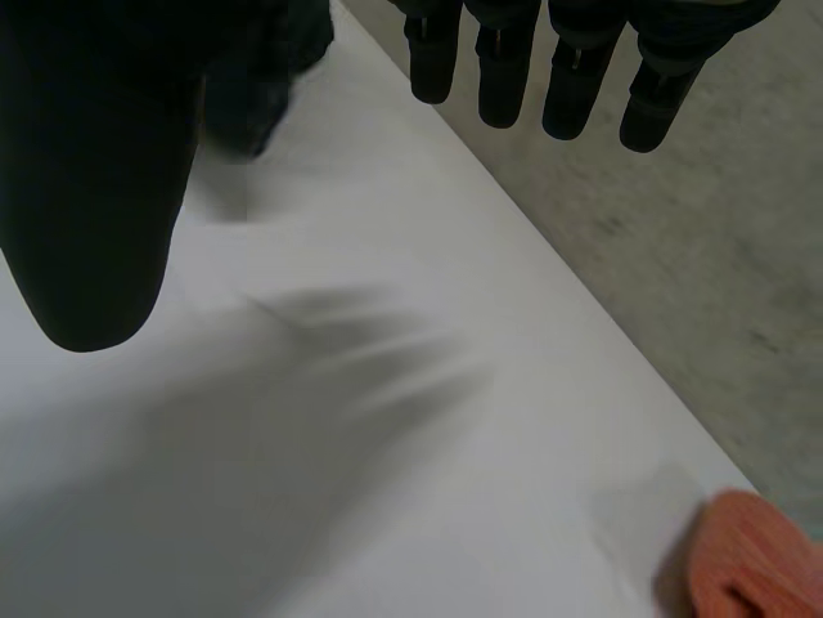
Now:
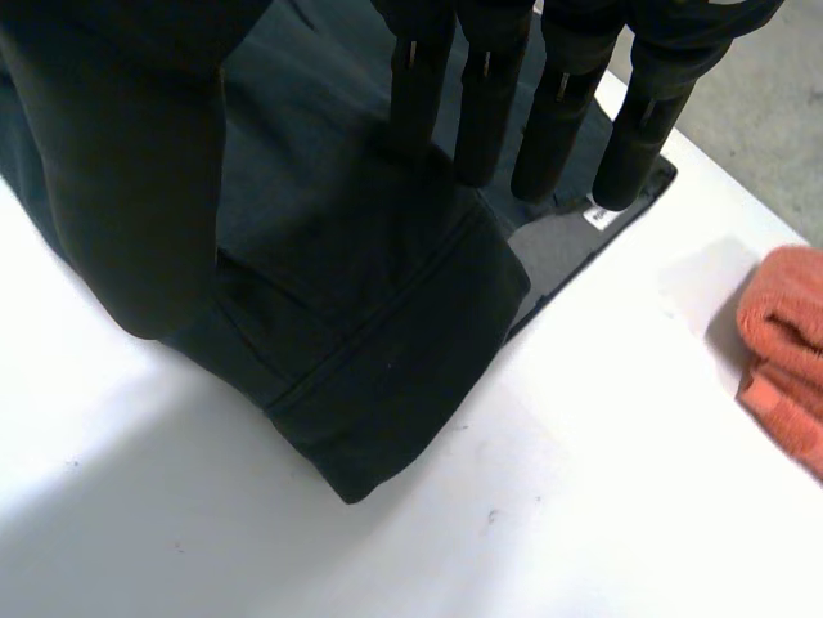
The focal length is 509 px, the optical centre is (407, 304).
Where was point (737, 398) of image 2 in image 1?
out of view
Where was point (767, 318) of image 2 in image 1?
[726, 589]
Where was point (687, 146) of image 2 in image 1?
[638, 357]
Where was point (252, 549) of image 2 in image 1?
out of view
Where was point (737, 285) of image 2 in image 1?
[684, 524]
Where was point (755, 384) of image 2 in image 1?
out of view
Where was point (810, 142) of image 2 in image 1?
[753, 381]
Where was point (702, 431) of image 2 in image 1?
out of view
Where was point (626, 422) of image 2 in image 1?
out of view
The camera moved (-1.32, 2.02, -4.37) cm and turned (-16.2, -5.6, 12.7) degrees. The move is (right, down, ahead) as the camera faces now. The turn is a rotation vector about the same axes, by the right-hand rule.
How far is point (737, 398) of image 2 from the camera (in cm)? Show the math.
Same point in image 1: out of view, so can't triangulate
Depth by eye ≈ 30.1 cm
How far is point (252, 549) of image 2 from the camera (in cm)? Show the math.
Same point in image 1: out of view, so can't triangulate
Depth by eye ≈ 14.3 cm
